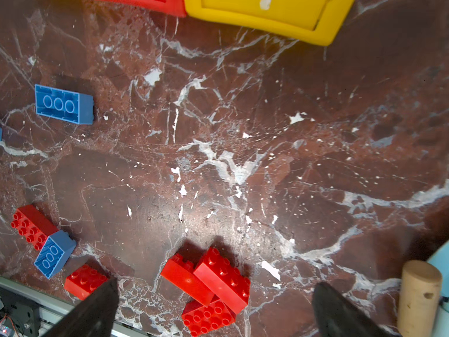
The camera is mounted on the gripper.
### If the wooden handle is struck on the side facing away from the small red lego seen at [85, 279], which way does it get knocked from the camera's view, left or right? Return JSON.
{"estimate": "left"}

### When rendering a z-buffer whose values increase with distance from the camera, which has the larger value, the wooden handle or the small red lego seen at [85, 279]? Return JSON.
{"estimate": "the small red lego"}

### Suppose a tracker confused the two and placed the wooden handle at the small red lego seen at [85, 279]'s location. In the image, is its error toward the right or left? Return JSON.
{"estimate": "left"}

